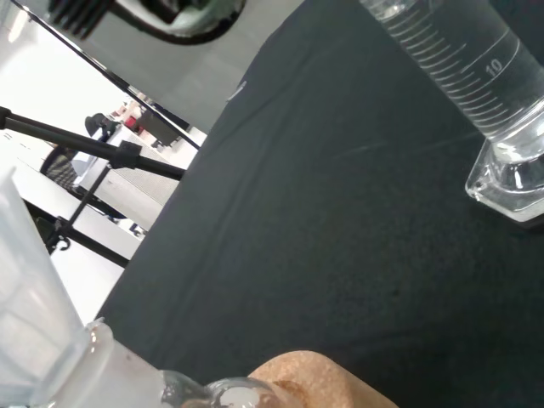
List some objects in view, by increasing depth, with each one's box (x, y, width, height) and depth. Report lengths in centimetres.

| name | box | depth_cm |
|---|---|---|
| clear plastic funnel | [0, 169, 82, 237] | 11.2 |
| glass graduated cylinder | [360, 0, 184, 163] | 14.8 |
| black tripod | [0, 107, 184, 161] | 76.4 |

